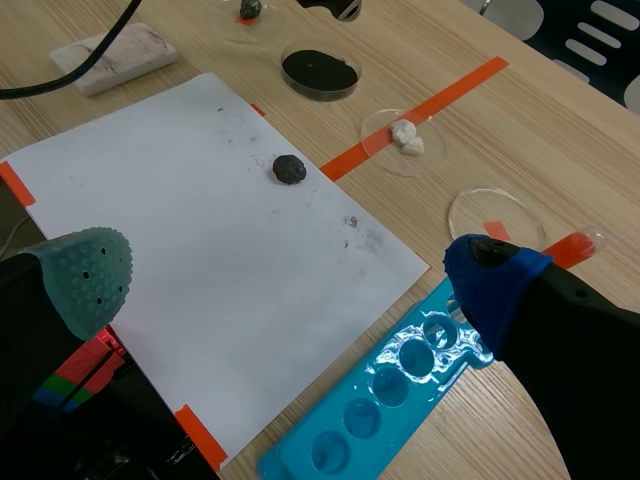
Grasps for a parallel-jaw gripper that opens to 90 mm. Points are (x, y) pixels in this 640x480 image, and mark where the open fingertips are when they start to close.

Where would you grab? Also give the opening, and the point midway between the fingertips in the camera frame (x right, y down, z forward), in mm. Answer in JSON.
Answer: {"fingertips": [[377, 137], [429, 135]], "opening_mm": 59, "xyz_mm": [80, -104, 402]}

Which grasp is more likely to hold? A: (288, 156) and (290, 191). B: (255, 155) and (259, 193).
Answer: A

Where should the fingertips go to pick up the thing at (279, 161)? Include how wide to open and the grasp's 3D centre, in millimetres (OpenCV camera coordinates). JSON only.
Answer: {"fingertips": [[278, 193], [294, 152]], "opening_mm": 50, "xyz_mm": [-36, -60, 356]}

